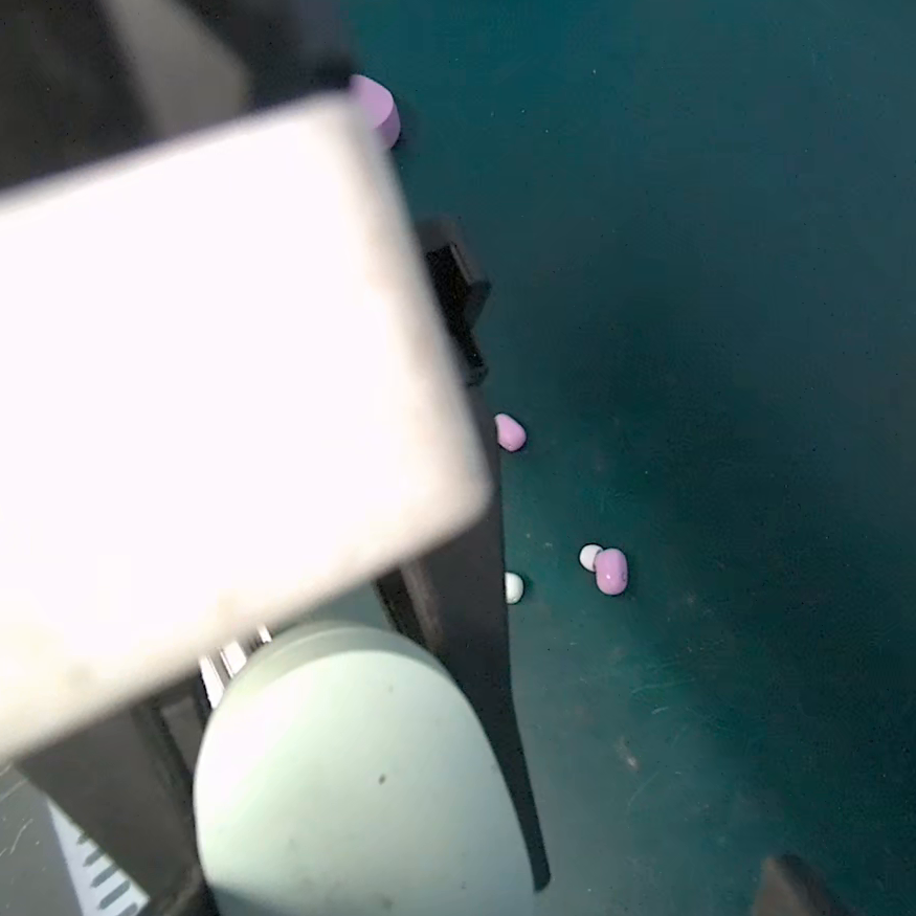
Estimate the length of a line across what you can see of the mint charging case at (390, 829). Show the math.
Real size ~ 4.0 cm
Edge pixels: (214, 901), (505, 783)
Size in the image = sqrt((505 - 214)**2 + (901 - 783)**2) = 314 px
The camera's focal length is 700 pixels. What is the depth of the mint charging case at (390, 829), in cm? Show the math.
Distance from the camera = focal length * real size / size in the image = 700 * 4.0 / 314 = 8.9 cm
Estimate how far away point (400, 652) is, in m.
0.095
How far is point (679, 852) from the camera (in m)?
0.314
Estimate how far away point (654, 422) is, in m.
0.386
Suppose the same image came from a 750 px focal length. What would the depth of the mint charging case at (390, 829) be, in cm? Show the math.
Distance from the camera = focal length * real size / size in the image = 750 * 4.0 / 314 = 9.6 cm
